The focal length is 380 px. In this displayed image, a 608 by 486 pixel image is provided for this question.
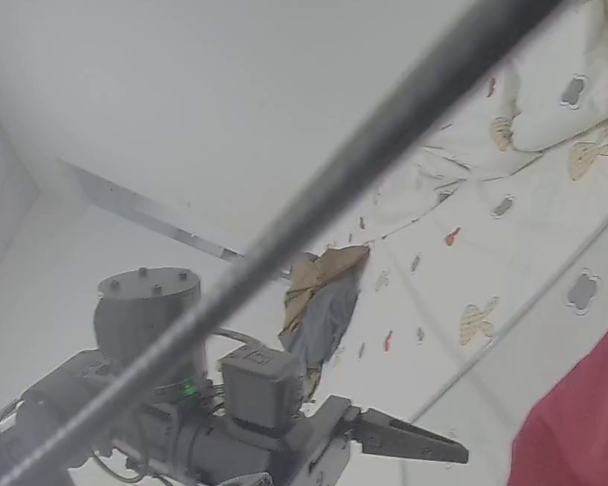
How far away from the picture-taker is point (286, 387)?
0.615 feet

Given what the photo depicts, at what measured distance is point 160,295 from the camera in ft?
0.684

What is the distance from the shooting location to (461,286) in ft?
1.817

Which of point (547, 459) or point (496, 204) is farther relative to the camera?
point (496, 204)

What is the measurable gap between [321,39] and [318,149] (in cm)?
56.4

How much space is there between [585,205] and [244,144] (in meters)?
1.714

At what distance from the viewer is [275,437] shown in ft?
0.616

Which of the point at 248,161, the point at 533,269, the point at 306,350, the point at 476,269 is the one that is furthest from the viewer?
the point at 248,161

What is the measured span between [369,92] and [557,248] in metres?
1.099

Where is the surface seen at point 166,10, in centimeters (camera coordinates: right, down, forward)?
(-52.6, -80.1, 130.8)

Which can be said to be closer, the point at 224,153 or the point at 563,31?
the point at 563,31

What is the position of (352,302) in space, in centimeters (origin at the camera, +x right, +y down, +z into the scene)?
(13.2, 16.7, 108.9)

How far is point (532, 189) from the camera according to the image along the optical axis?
1.524 feet

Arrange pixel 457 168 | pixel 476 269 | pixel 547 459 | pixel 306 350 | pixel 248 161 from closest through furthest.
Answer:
1. pixel 547 459
2. pixel 476 269
3. pixel 457 168
4. pixel 306 350
5. pixel 248 161

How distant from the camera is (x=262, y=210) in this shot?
8.001ft

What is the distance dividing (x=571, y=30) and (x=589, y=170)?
20.7cm

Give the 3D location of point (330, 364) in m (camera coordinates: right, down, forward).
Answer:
(0.065, 0.350, 1.107)

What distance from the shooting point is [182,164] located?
2.280 meters

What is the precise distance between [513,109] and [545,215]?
18.5 cm

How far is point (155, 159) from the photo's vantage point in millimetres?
2312

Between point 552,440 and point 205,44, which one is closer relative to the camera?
point 552,440

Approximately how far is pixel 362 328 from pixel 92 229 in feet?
12.380

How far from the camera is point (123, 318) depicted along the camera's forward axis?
0.671 ft
